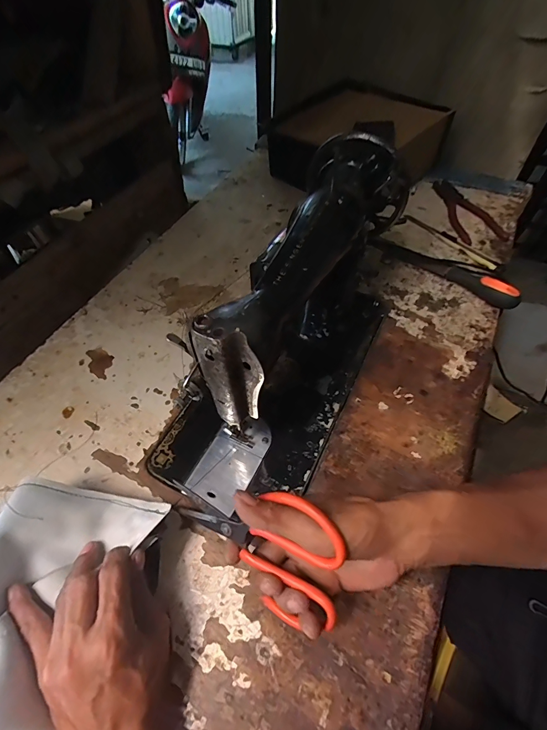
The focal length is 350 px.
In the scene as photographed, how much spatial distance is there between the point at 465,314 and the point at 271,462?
0.362 meters

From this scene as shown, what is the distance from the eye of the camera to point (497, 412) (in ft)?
3.998

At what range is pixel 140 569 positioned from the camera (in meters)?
0.298

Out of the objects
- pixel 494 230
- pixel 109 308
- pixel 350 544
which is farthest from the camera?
pixel 494 230

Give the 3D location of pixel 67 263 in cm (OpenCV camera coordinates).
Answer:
(-37.6, -18.4, 64.2)

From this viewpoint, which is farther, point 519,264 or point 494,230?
point 519,264

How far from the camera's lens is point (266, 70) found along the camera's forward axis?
31.73 inches

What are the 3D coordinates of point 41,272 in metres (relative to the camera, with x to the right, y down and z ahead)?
(-0.407, -0.162, 0.618)

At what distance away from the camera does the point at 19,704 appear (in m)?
0.239

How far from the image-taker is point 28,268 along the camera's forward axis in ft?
1.967

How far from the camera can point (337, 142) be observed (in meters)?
0.419

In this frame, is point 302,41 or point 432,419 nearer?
point 432,419

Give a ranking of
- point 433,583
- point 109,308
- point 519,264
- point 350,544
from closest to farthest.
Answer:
point 350,544
point 433,583
point 109,308
point 519,264

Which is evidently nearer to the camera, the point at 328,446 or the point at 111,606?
the point at 111,606

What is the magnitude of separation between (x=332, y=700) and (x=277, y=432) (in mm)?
238

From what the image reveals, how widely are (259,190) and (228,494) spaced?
0.610m

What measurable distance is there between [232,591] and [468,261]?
22.70 inches

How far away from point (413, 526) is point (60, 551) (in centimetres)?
31.0

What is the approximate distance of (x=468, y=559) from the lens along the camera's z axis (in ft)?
0.931

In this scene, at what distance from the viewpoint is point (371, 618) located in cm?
31.3

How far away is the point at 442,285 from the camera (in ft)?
1.827

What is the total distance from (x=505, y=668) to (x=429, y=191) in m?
0.746

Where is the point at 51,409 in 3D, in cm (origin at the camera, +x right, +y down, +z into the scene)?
(-28.3, 5.6, 45.0)
